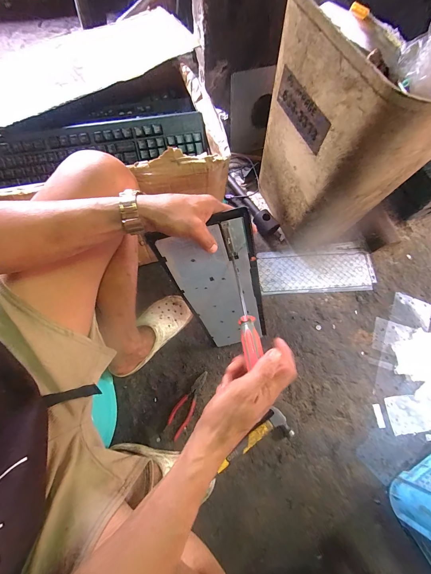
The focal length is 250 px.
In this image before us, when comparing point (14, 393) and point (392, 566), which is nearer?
point (14, 393)

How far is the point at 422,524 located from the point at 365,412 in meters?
0.216

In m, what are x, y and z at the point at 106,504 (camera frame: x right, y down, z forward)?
(-0.150, 0.300, 0.351)

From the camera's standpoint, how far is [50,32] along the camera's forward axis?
115.8 centimetres

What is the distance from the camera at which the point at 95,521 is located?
327mm

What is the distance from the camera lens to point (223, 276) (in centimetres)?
44.4

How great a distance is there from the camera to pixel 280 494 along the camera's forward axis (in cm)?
60.8

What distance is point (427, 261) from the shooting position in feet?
2.576

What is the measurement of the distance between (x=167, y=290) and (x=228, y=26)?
68.4 cm

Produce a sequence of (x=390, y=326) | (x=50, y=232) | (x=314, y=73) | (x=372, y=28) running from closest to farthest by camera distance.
(x=50, y=232) → (x=372, y=28) → (x=314, y=73) → (x=390, y=326)

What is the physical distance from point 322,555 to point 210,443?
1.880 feet

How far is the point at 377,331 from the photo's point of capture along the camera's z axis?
73.7 centimetres

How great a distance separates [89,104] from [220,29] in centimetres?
38.6

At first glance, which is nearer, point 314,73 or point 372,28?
point 372,28

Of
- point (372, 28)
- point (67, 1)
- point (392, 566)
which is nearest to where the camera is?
point (372, 28)

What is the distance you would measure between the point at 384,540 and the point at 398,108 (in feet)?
2.758

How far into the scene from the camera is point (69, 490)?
34.3 cm

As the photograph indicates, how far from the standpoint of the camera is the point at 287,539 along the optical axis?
0.571 meters

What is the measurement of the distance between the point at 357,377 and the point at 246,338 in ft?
1.750

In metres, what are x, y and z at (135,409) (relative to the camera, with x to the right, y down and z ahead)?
(-0.205, 0.315, 0.654)

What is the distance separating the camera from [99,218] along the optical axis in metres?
0.310

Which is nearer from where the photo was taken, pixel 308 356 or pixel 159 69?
pixel 159 69

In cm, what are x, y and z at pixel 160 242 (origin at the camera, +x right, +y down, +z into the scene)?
(-7.9, -6.4, 36.7)
